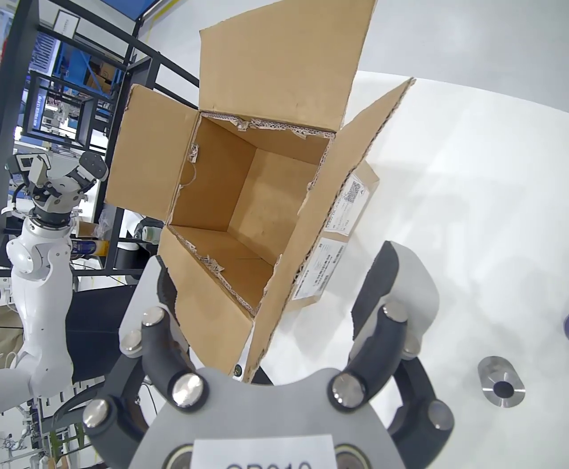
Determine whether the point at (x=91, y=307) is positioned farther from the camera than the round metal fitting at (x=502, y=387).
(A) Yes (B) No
A
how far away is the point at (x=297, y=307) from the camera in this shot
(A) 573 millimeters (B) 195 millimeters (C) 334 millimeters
C
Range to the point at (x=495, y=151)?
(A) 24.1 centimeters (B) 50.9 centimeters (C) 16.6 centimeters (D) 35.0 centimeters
A
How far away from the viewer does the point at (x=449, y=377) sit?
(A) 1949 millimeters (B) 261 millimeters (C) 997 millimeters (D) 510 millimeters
B
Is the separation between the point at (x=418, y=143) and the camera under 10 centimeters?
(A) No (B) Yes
A
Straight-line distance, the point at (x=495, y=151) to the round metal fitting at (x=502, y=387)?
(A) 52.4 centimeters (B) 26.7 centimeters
B
